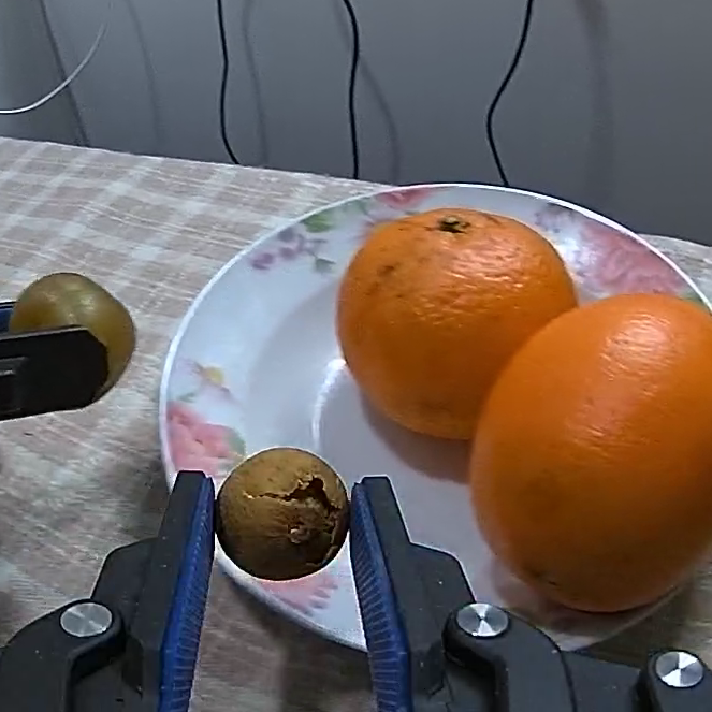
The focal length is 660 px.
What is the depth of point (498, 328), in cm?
15.9
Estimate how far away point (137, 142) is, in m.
0.62
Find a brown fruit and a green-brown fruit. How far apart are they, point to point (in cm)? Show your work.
Brown fruit: pixel (284, 527), depth ≈ 11.1 cm
Green-brown fruit: pixel (83, 313), depth ≈ 14.9 cm
Gap across the image ≈ 6.0 cm
Depth gap = 14.9 - 11.1 = 3.8 cm
Straight-line distance = √(gap across the image² + depth gap²) = √(6.0² + 3.8²) = 7.1 cm
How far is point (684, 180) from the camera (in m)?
0.39
